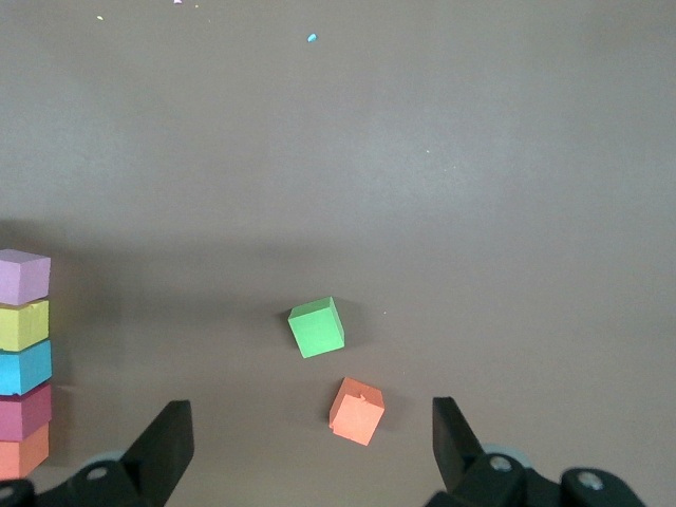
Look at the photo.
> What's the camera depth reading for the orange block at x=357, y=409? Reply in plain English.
The camera is 567mm from the orange block at x=357, y=409.
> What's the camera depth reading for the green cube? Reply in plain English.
The camera is 550mm from the green cube.
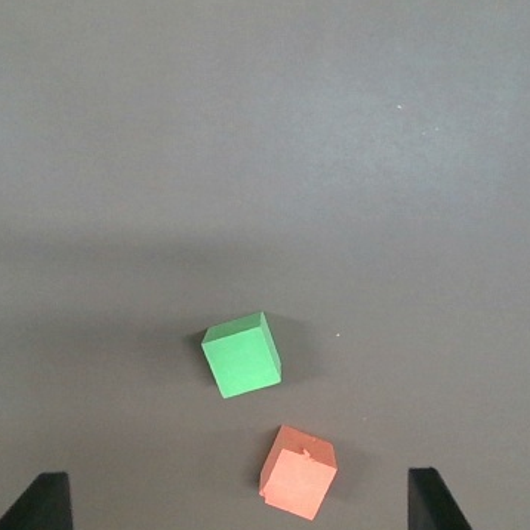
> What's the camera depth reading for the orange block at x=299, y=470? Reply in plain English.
The camera is 567mm from the orange block at x=299, y=470.
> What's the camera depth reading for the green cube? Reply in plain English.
The camera is 548mm from the green cube.
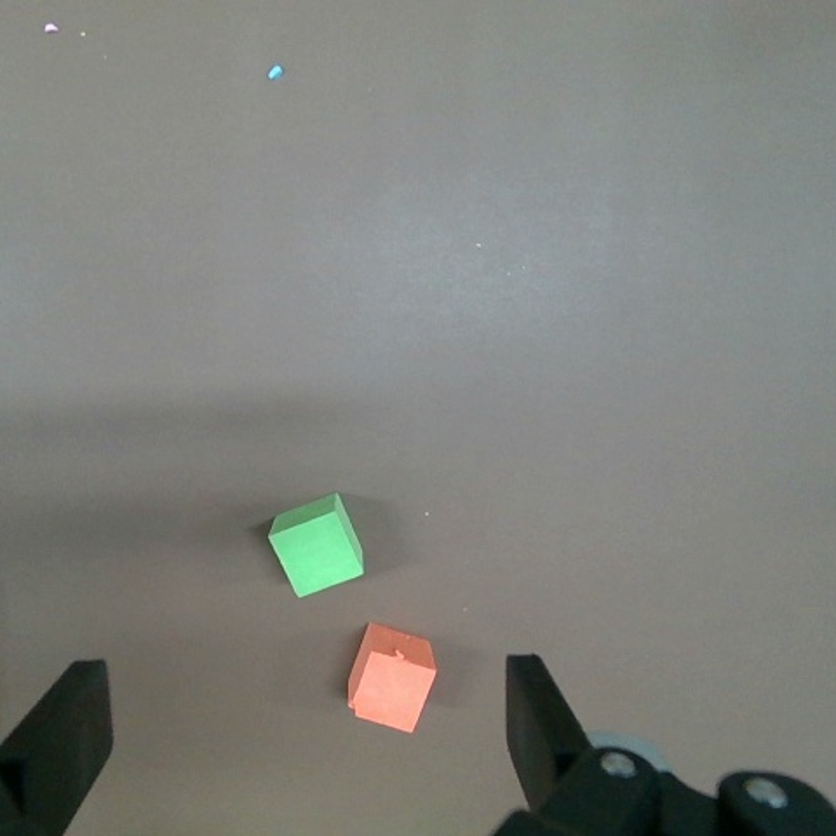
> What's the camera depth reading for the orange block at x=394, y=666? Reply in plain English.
The camera is 571mm from the orange block at x=394, y=666.
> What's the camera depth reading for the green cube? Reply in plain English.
The camera is 554mm from the green cube.
